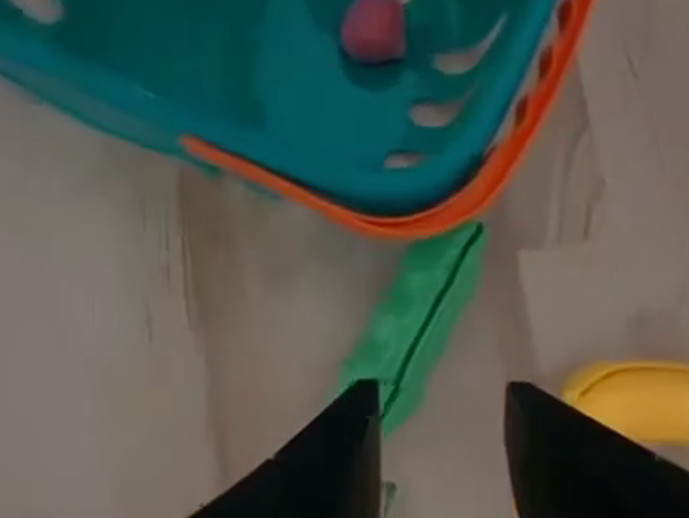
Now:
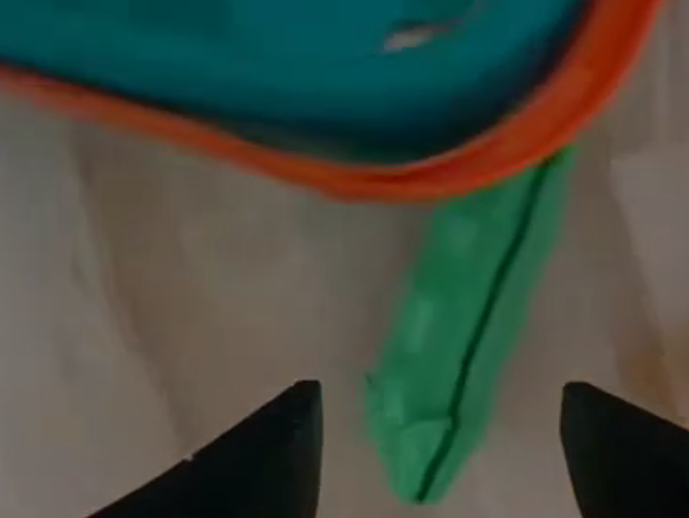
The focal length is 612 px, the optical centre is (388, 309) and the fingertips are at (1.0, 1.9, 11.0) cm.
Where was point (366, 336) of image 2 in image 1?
[349, 335]
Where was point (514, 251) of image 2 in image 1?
[446, 289]
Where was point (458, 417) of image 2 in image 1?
[400, 387]
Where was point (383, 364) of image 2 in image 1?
[355, 352]
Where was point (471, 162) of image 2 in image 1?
[424, 221]
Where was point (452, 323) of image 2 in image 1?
[409, 330]
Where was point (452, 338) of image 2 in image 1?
[403, 339]
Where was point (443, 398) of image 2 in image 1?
[392, 374]
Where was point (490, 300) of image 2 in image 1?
[429, 317]
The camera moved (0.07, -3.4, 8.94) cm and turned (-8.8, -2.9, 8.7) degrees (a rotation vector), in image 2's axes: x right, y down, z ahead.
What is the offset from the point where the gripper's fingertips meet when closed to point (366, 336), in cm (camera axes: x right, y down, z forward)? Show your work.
Same point in image 1: (349, 335)
Lens distortion: small
Without the rotation = (349, 335) rotated by (8.8, 2.9, -8.7) degrees = (377, 244)
Parallax in y = 244 − 336 = -92 px
Pixels from centre = 244 − 309 = -65 px
Depth = (focal length × move down − pixels from centre × move ahead) / parallax = (612 × (-3.4) − (-65) × 8.94) / (-92) = (-2080.8 − (-581.1)) / (-92) = -1499.7 / (-92) = 16.3 cm
Right of the camera = (x − centre x) × depth / focal length = (366 − 388) × 16.3 / 612 = -0.6 cm
Down from the camera = (y − centre y) × depth / focal length = (336 − 309) × 16.3 / 612 = 0.7 cm
From the fingertips = (right, down, depth) − fingertips = (-0.6, 0.7, 16.3) − (1.0, 1.9, 11.0) = (-1.6, -1.2, 5.3) cm
Between the fingers? no
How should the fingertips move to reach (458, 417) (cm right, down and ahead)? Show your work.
Same point in image 1: (400, 387)
Lens distortion: small
Without the rotation = (400, 387) rotated by (8.8, 2.9, -8.7) degrees = (435, 288)
Parallax in y = 288 − 417 = -129 px
Pixels from centre = 288 − 309 = -21 px
Depth = (focal length × move down − pixels from centre × move ahead) / parallax = (612 × (-3.4) − (-21) × 8.94) / (-129) = (-2080.8 − (-187.74)) / (-129) = -1893.06 / (-129) = 14.7 cm
Right of the camera = (x − centre x) × depth / focal length = (458 − 388) × 14.7 / 612 = 1.7 cm
Down from the camera = (y − centre y) × depth / focal length = (417 − 309) × 14.7 / 612 = 2.6 cm
From the fingertips = (right, down, depth) − fingertips = (1.7, 2.6, 14.7) − (1.0, 1.9, 11.0) = (0.7, 0.7, 3.7) cm
Between the fingers? no
